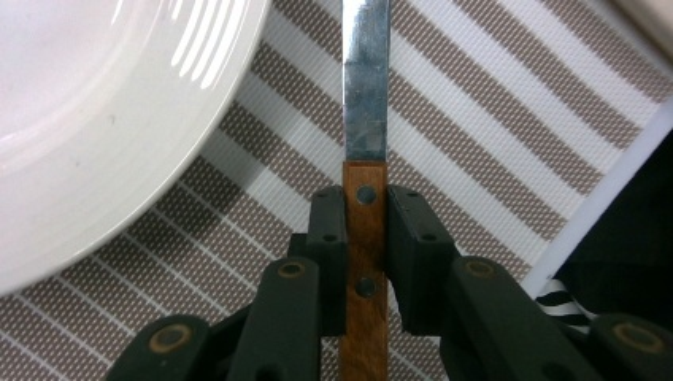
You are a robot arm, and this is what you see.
line length the surface at (465, 181) to the white plate at (102, 111) ... 12.7 cm
can see the striped mat ... True
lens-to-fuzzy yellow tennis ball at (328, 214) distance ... Not in frame
